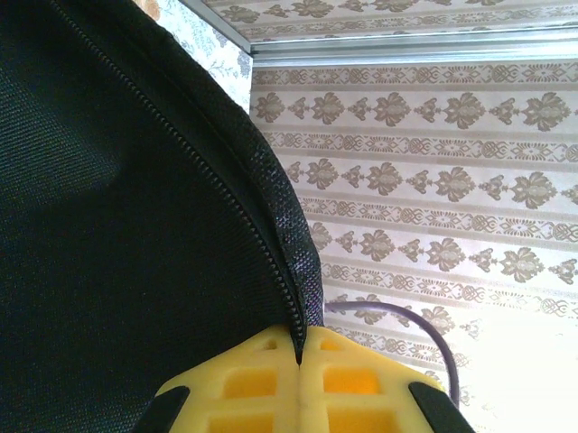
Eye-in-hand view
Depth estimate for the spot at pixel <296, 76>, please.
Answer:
about 77.5 cm
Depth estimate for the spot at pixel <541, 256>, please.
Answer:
about 64.6 cm
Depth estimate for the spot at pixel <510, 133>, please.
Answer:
about 64.7 cm
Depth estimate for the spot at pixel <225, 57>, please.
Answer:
about 64.3 cm
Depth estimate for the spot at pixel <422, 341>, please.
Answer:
about 73.2 cm
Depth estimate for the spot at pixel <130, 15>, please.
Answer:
about 9.9 cm
